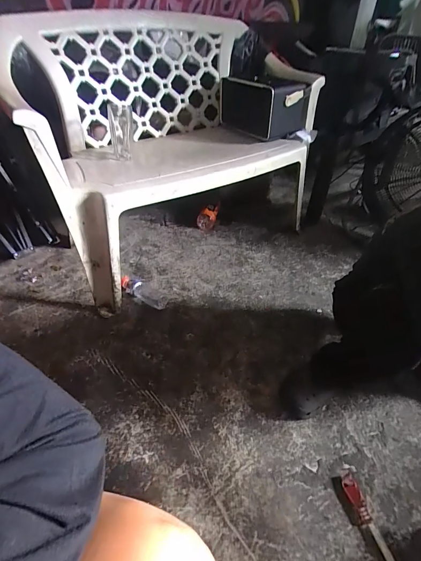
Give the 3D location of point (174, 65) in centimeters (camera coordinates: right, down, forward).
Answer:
(-11.9, -72.0, 106.0)

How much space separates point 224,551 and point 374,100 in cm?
168.0

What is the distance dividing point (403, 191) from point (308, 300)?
28.73 inches

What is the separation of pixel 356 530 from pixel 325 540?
2.84 inches

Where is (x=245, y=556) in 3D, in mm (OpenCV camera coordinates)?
(68, 538, 617)

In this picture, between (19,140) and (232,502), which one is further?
(19,140)

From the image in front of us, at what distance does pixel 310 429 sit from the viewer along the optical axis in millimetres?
810

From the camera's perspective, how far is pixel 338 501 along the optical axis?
0.692 meters

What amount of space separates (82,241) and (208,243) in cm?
62.2

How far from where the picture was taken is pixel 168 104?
1226 mm

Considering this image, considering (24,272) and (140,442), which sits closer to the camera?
(140,442)

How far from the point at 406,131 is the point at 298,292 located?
922 mm

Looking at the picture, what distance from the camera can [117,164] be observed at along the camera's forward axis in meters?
1.039

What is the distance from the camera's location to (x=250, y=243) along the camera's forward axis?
1.434 meters

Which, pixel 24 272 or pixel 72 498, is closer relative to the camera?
pixel 72 498

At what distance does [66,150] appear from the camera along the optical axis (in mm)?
1011

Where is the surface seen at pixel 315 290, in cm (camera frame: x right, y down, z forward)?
(40.3, 4.0, 121.4)

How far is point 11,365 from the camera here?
243 mm

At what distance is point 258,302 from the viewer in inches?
45.60

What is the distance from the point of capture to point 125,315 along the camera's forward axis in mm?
1063

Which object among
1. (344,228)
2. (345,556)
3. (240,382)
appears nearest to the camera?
(345,556)

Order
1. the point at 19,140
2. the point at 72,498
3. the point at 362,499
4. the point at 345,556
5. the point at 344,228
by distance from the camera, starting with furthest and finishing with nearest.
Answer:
the point at 344,228, the point at 19,140, the point at 362,499, the point at 345,556, the point at 72,498

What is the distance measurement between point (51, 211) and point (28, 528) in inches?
49.84
